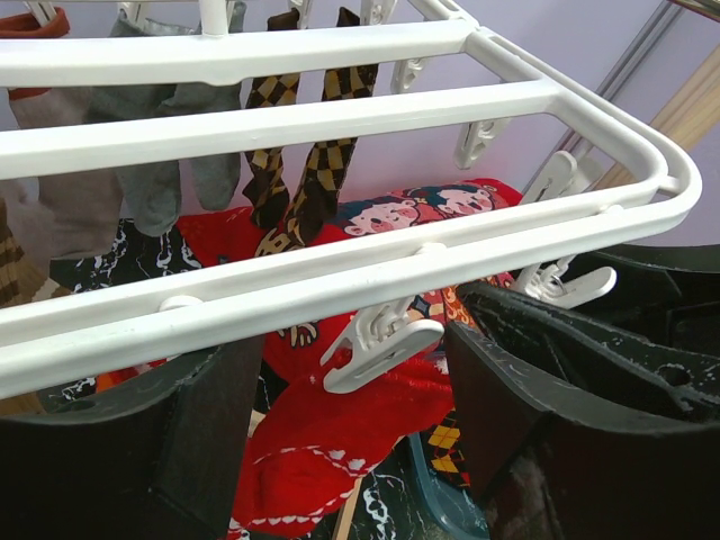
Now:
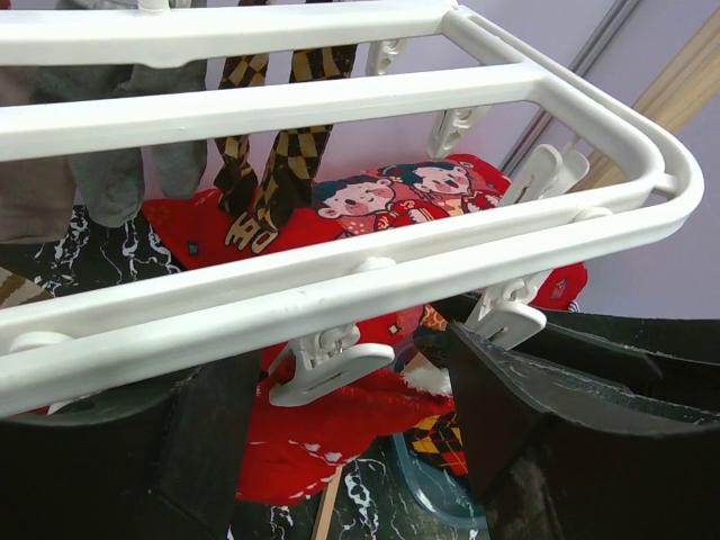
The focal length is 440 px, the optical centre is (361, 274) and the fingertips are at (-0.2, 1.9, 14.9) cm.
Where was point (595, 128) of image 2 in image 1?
[606, 137]
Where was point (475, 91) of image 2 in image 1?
[496, 105]
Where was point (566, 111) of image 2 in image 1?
[580, 122]
